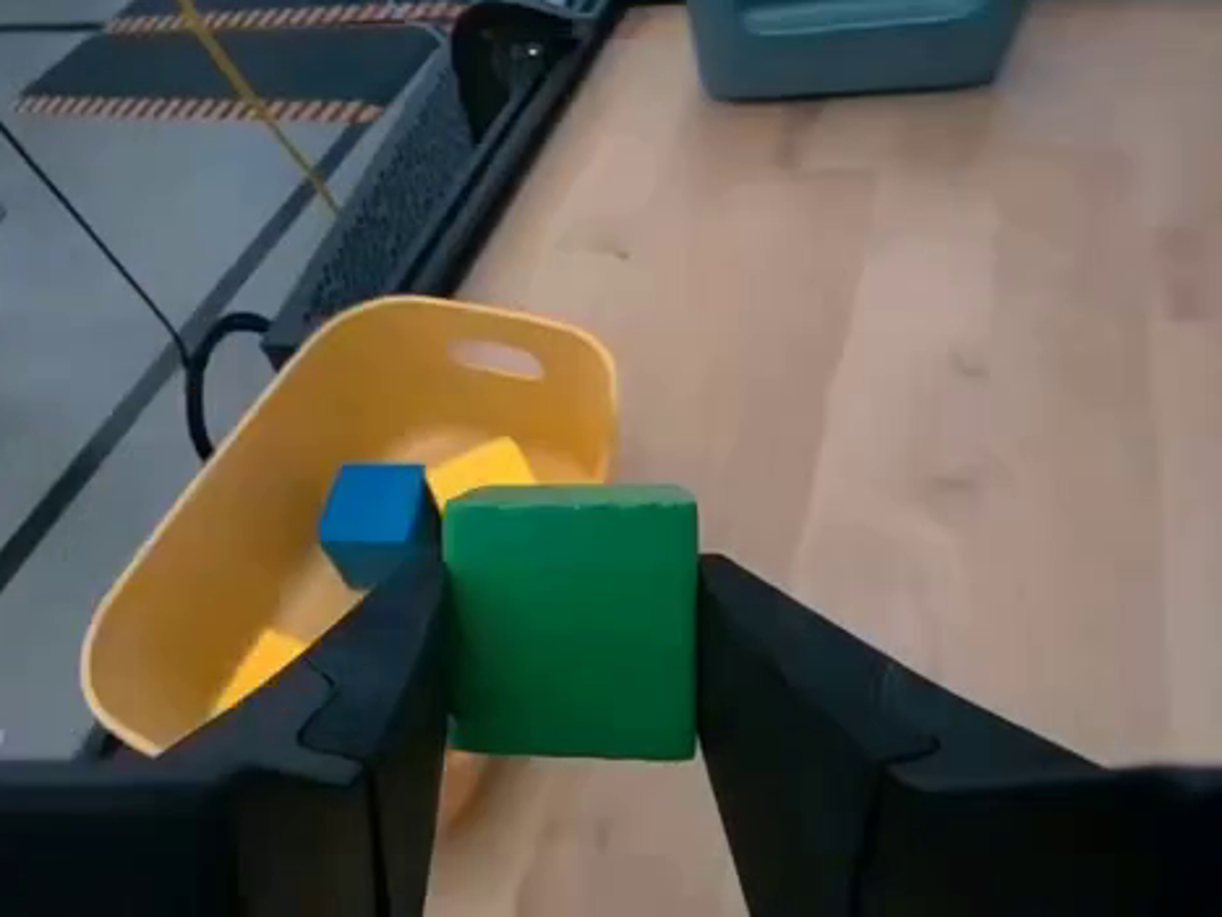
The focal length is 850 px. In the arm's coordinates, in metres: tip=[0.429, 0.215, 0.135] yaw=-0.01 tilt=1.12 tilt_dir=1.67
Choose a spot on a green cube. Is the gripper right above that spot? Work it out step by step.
Green cube: at (570, 625)
Spot straight below the gripper: (573, 602)
Error right in the picture ≈ 0.000 m
Error up in the picture ≈ -0.011 m
Picture right, in the arm's axes = (cos(yaw), sin(yaw)) = (cos(-0.01), sin(-0.01)) = (1.000, -0.010)
Picture up, in the arm's axes = (-sin(yaw), cos(yaw)) = (0.010, 1.000)
Move = error right * picture right + error up * picture up = 0.000 * (1.000, -0.010) + (-0.011) * (0.010, 1.000) = (0.000, -0.011) m
New position = tip + move = (0.429, 0.215) + (0.000, -0.011) = (0.429, 0.204) m
Distance to move = sqrt(0.000^2 + (-0.011)^2) = 0.011 m
Lined up (within 0.02 m)? 0.011 < 0.02, so yes
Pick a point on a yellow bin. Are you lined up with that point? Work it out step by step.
Yellow bin: at (259, 565)
Spot straight below the gripper: (573, 602)
Error right in the picture ≈ -0.108 m
Error up in the picture ≈ 0.093 m
Picture right, in the arm's axes = (cos(yaw), sin(yaw)) = (cos(-0.01), sin(-0.01)) = (1.000, -0.010)
Picture up, in the arm's axes = (-sin(yaw), cos(yaw)) = (0.010, 1.000)
Move = error right * picture right + error up * picture up = -0.108 * (1.000, -0.010) + 0.093 * (0.010, 1.000) = (-0.107, 0.094) m
New position = tip + move = (0.429, 0.215) + (-0.107, 0.094) = (0.322, 0.309) m
Distance to move = sqrt((-0.107)^2 + 0.094^2) = 0.142 m
Lined up (within 0.02 m)? 0.142 >= 0.02, so no
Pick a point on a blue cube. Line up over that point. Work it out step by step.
Blue cube: at (372, 510)
Spot straight below the gripper: (573, 602)
Error right in the picture ≈ -0.069 m
Error up in the picture ≈ 0.101 m
Picture right, in the arm's axes = (cos(yaw), sin(yaw)) = (cos(-0.01), sin(-0.01)) = (1.000, -0.010)
Picture up, in the arm's axes = (-sin(yaw), cos(yaw)) = (0.010, 1.000)
Move = error right * picture right + error up * picture up = -0.069 * (1.000, -0.010) + 0.101 * (0.010, 1.000) = (-0.068, 0.102) m
New position = tip + move = (0.429, 0.215) + (-0.068, 0.102) = (0.361, 0.317) m
Distance to move = sqrt((-0.068)^2 + 0.102^2) = 0.123 m
Lined up before moving (within 0.02 m)? 0.123 >= 0.02, so no
